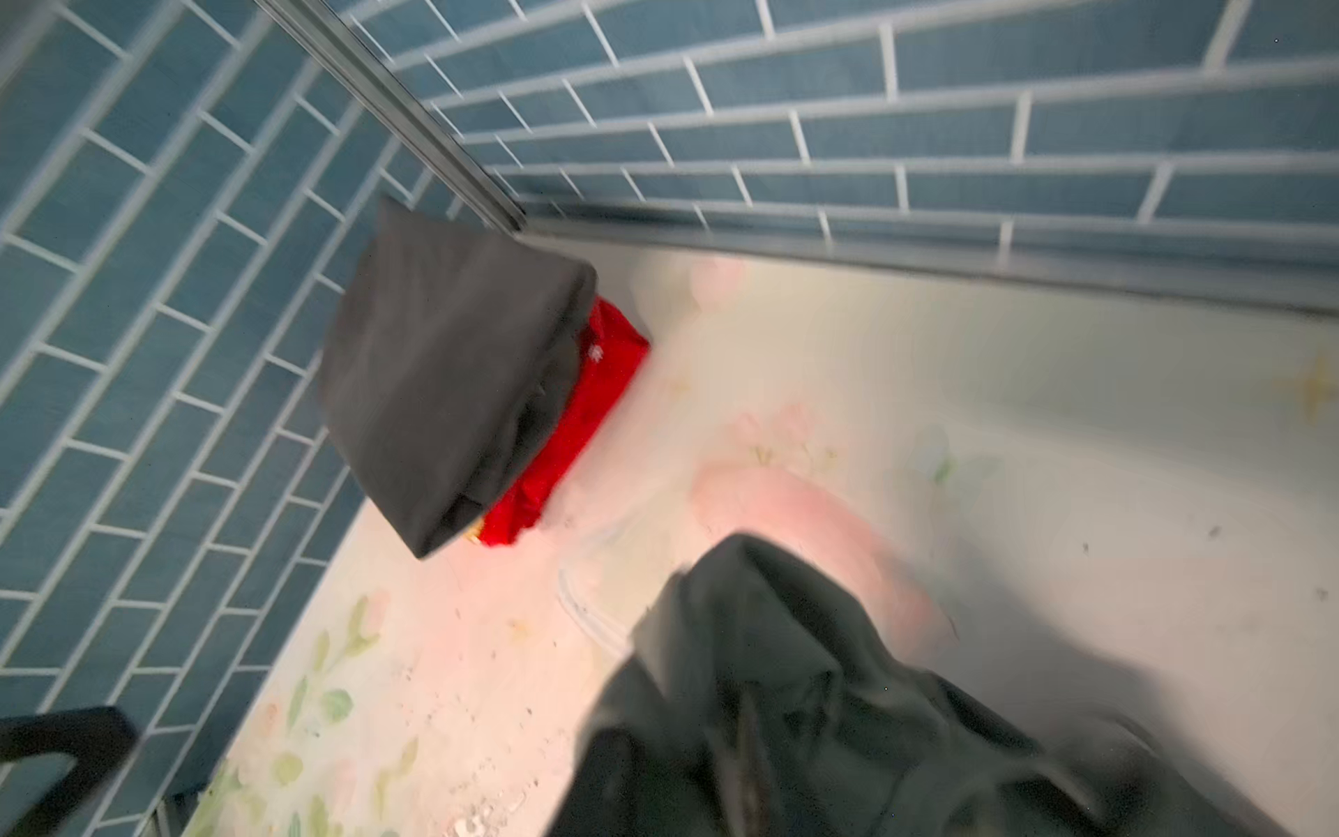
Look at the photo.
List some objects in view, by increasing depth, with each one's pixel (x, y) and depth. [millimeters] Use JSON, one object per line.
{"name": "folded gray cloth", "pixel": [451, 358], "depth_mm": 338}
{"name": "red folded cloth", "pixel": [613, 351], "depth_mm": 381}

